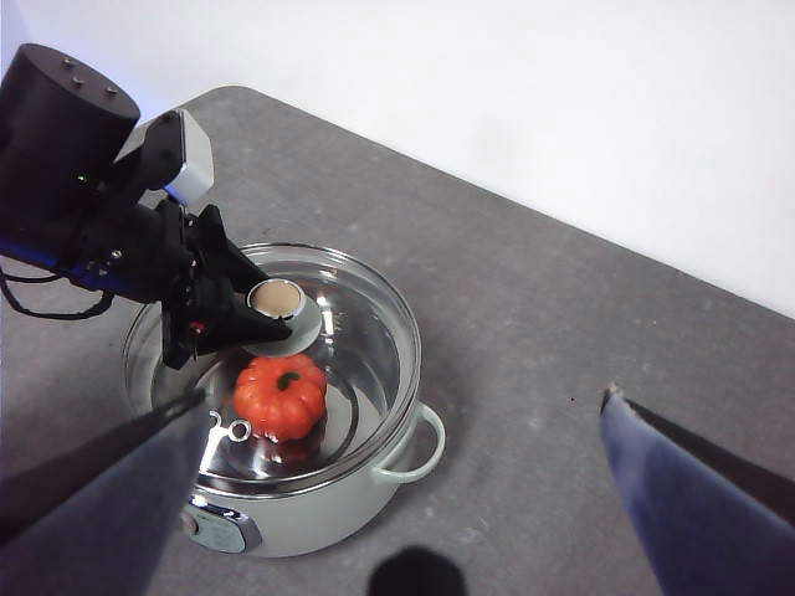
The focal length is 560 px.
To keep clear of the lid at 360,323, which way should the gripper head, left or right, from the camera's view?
Right
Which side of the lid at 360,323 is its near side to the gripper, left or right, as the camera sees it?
Right
